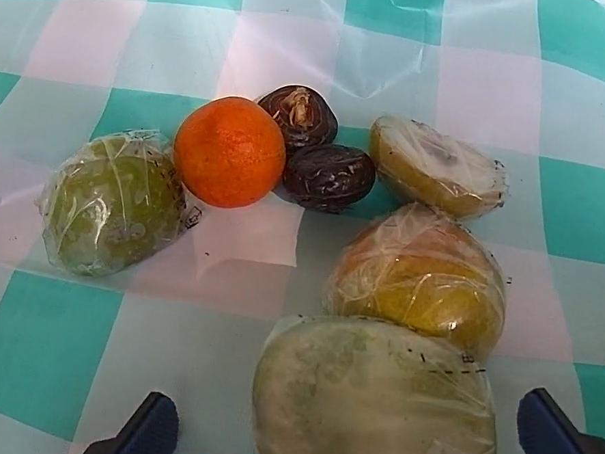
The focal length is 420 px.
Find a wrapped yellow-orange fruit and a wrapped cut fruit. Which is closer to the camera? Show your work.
Wrapped yellow-orange fruit: pixel (420, 281), depth ≈ 12.2 cm
Wrapped cut fruit: pixel (438, 168), depth ≈ 15.1 cm
Depths: 12.2 < 15.1
Closer to the camera: wrapped yellow-orange fruit
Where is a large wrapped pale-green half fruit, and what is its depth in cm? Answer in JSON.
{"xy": [376, 431], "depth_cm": 8.3}
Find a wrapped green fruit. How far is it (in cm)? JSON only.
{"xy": [113, 206], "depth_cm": 12.7}
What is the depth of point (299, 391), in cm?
9.0
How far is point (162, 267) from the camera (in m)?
0.15
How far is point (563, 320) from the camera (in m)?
0.16
